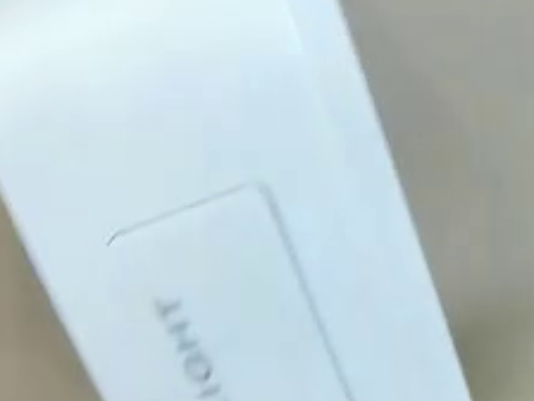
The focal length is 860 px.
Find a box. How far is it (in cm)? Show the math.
Pixel: (201, 201)
Edge pixels: (84, 364), (420, 248)
Apparent size = √((420 − 84)² + (364 − 248)²) = 355 px
Physical size ≈ 4.6 cm
Distance = focal length × physical size ÷ apparent size = 860 × 4.6 ÷ 355 = 11.1 cm
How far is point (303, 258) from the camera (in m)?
0.11
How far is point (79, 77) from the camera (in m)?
0.10
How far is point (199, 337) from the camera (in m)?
0.11
